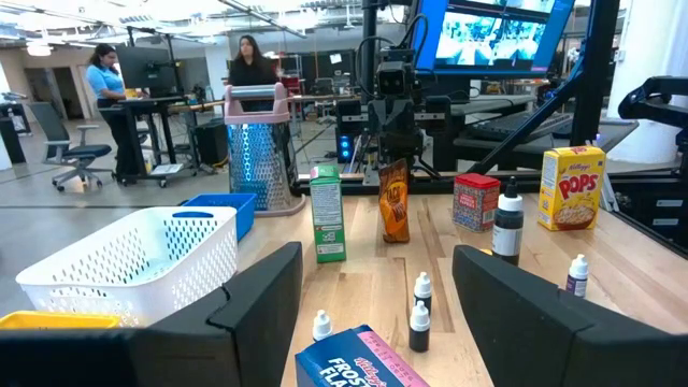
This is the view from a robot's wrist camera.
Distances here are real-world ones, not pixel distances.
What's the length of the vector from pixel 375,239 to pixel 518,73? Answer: 94.4 cm
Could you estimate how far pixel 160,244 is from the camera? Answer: 48.9 cm
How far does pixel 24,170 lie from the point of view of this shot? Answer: 344.7 cm
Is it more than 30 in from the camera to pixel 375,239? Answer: no
